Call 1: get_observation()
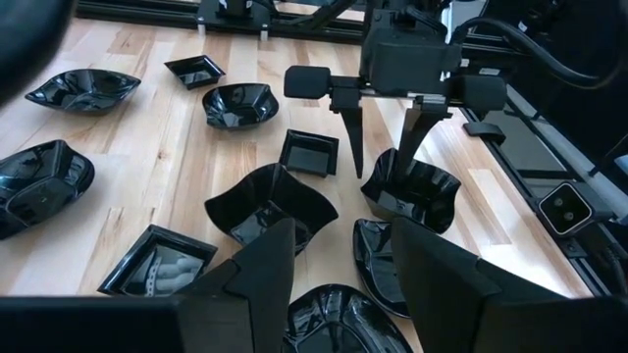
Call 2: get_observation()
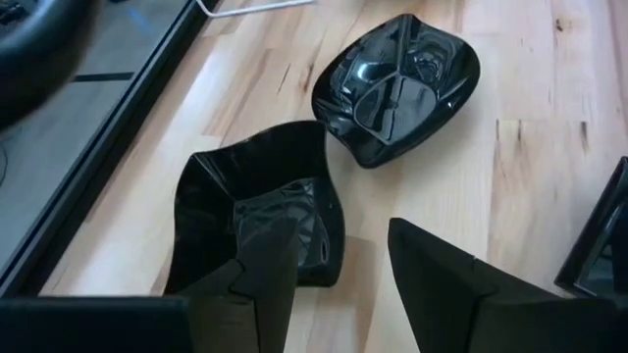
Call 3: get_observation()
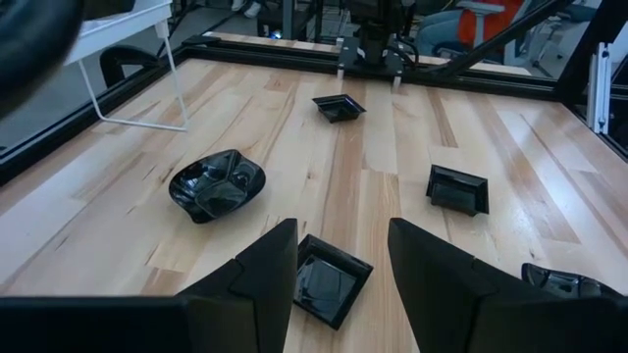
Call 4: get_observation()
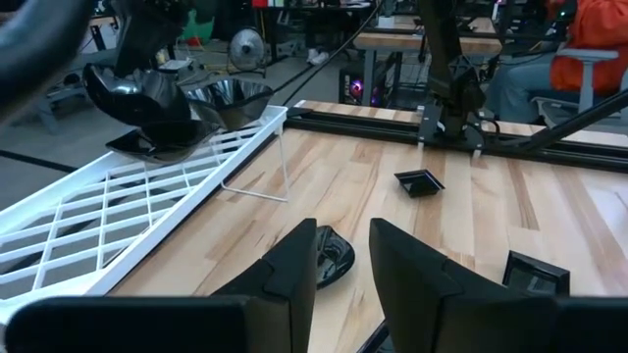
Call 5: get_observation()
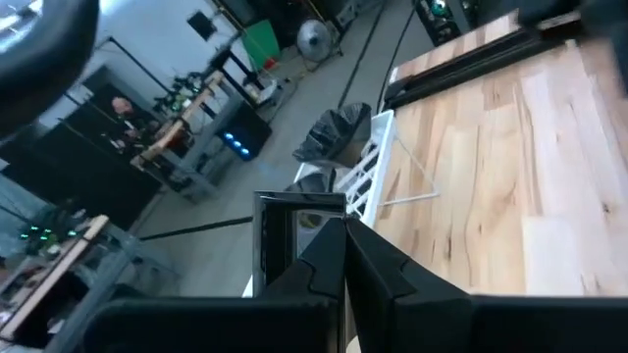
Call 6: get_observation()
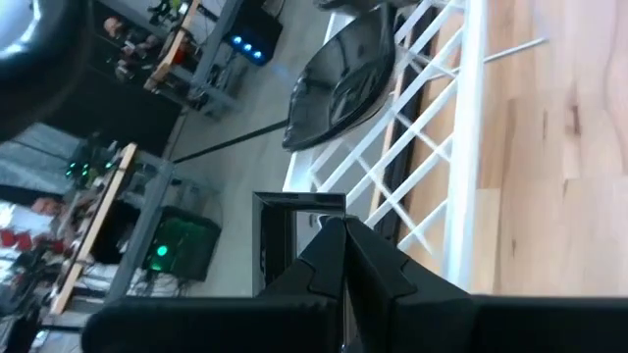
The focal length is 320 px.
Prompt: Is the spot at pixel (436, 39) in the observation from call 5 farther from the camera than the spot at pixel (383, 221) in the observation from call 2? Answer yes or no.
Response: Yes

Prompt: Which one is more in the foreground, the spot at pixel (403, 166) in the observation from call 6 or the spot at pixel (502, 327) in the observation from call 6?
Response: The spot at pixel (502, 327) in the observation from call 6

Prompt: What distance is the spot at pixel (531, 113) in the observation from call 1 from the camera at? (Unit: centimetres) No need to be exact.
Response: 211 centimeters

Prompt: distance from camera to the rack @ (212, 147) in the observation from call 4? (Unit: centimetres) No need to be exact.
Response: 37 centimeters

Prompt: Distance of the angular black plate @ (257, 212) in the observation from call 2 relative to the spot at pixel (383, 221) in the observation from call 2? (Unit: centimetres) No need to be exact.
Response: 7 centimeters

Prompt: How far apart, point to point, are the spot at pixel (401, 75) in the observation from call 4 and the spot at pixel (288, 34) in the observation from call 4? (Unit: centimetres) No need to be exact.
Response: 217 centimeters

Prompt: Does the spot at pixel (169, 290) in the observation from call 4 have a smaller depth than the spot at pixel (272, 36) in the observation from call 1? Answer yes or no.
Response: Yes

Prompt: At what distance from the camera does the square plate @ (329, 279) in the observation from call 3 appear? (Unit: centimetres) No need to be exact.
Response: 25 centimeters

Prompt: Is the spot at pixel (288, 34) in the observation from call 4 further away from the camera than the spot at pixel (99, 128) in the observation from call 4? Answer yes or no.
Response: Yes

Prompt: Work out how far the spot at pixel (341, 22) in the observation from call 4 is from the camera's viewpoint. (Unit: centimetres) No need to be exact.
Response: 381 centimeters

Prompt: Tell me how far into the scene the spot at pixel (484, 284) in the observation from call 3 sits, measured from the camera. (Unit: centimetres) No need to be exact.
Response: 6 centimeters

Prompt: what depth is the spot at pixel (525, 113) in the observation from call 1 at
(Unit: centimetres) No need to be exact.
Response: 213 centimeters

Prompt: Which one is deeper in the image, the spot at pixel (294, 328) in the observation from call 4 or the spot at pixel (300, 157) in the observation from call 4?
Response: The spot at pixel (300, 157) in the observation from call 4

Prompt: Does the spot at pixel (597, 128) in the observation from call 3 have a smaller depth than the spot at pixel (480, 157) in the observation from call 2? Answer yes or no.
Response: No

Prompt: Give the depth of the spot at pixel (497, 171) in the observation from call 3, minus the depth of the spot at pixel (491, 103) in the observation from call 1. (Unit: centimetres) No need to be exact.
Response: 15 centimeters

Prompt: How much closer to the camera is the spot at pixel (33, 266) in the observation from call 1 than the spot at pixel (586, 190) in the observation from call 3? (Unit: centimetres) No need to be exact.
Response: 13 centimeters

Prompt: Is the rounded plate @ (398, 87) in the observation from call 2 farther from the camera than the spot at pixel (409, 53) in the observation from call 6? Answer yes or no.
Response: No

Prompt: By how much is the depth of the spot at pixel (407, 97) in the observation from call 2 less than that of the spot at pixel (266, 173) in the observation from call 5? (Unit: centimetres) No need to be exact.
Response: 284 centimeters

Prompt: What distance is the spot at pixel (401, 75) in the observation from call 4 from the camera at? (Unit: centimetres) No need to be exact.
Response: 304 centimeters

